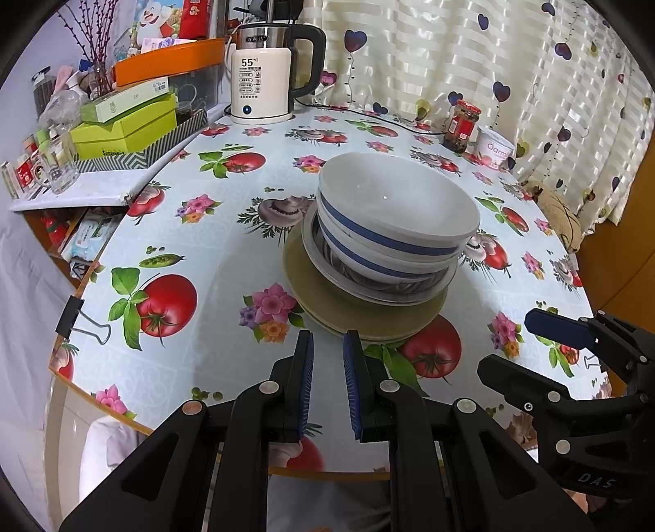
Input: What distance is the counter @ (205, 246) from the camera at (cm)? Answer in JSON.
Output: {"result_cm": 24.1}
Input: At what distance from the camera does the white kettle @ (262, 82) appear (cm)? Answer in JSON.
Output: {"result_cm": 37.8}
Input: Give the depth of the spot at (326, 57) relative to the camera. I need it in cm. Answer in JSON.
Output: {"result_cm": 47.5}
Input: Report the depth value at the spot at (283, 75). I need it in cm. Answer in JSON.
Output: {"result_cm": 38.7}
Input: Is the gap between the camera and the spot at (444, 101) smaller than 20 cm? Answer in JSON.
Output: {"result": false}
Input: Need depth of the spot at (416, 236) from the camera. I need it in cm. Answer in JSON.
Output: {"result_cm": 11.6}
